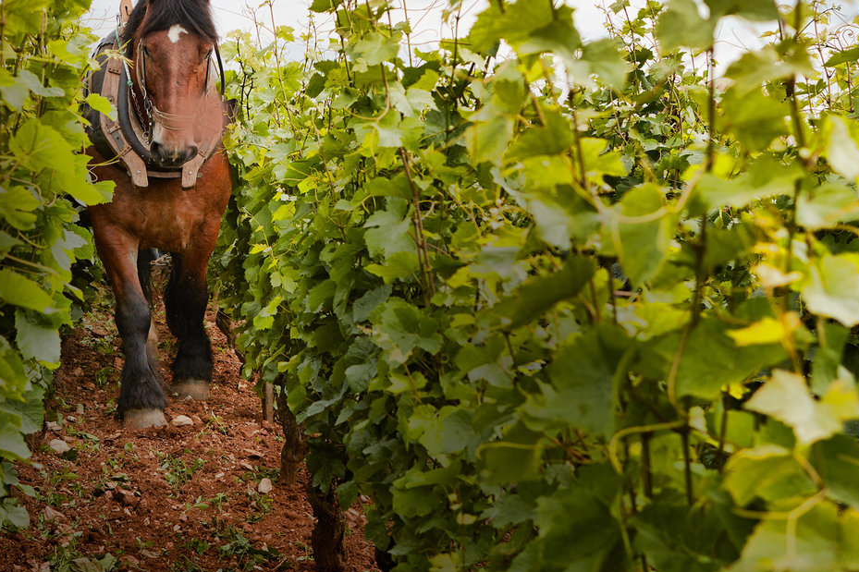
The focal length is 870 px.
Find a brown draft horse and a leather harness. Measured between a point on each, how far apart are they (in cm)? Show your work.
Brown draft horse: at (167, 203), depth ≈ 360.5 cm
Leather harness: at (132, 124), depth ≈ 339.0 cm
Gap in the image plane ≈ 33.0 cm
Depth gap = 360.5 - 339.0 = 21.5 cm
Total distance = sqrt(gap in the image plane^2 + depth gap^2) = sqrt(33.0^2 + 21.5^2) = 39.4 cm
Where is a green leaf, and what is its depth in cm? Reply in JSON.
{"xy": [806, 406], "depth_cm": 101.2}
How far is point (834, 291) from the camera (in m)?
1.061
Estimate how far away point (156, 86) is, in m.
3.322
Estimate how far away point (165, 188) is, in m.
3.581
